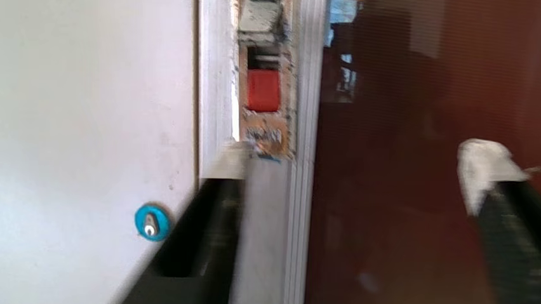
depth of pixel <39, 223>
[meters]
The camera is 0.570 m from pixel <39, 223>.
Would you say pixel <107, 60> sits under 0.2 m away from the camera?
Nope
Which lies at a shorter distance from the camera: pixel <66, 203> or pixel <181, 76>?
Pixel <181, 76> is closer.
